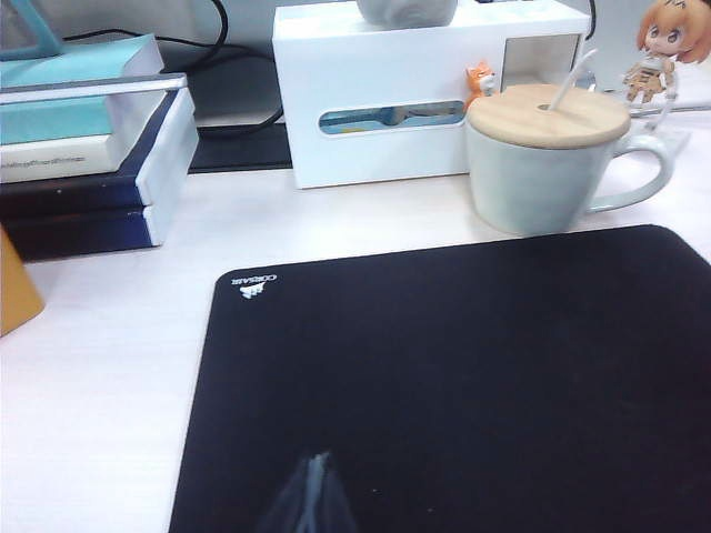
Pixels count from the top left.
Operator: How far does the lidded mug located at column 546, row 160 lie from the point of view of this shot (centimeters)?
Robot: The depth is 31 cm.
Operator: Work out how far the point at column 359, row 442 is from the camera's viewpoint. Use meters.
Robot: 0.23 m or so.
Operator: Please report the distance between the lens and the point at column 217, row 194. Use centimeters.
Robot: It's about 44 cm away.
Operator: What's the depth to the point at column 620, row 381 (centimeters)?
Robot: About 25 cm from the camera.
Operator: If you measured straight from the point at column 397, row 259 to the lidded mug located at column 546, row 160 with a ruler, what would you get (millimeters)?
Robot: Approximately 111 mm.
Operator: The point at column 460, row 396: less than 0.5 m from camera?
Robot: yes
